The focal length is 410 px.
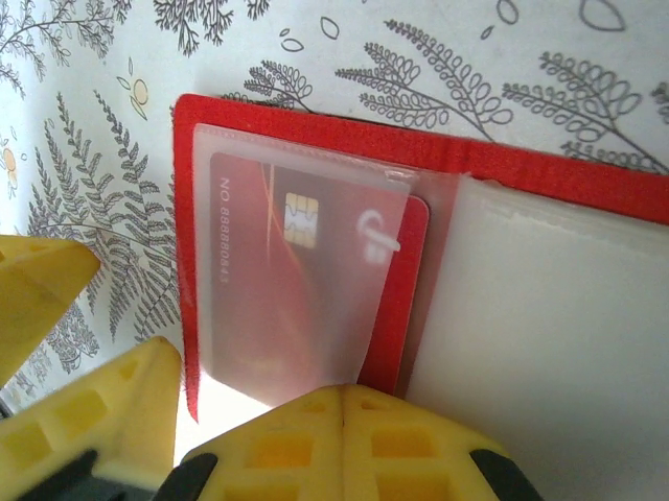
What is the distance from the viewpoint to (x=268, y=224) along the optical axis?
9.6 centimetres

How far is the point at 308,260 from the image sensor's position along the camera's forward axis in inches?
3.60

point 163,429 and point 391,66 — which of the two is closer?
point 391,66

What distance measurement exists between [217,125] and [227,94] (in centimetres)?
1.1

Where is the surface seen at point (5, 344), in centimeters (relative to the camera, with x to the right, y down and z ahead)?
(-11.8, 3.4, 14.4)

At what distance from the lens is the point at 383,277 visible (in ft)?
0.270

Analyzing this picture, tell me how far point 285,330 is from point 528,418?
0.185ft

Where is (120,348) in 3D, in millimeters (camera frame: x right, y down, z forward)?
(-93, 42, 174)

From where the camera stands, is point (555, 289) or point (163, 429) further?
point (163, 429)

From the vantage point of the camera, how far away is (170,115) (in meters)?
0.118

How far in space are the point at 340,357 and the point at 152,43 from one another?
0.102 m

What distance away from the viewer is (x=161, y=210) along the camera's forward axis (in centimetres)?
13.2

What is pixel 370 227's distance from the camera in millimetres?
80

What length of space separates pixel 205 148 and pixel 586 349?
91mm

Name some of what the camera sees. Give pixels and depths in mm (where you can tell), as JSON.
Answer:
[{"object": "clear pocket", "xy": [226, 210]}, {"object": "card holder", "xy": [313, 130], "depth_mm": 84}]

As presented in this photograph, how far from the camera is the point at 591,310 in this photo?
63mm

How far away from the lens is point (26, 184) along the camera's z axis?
0.635 feet

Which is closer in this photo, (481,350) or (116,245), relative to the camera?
(481,350)
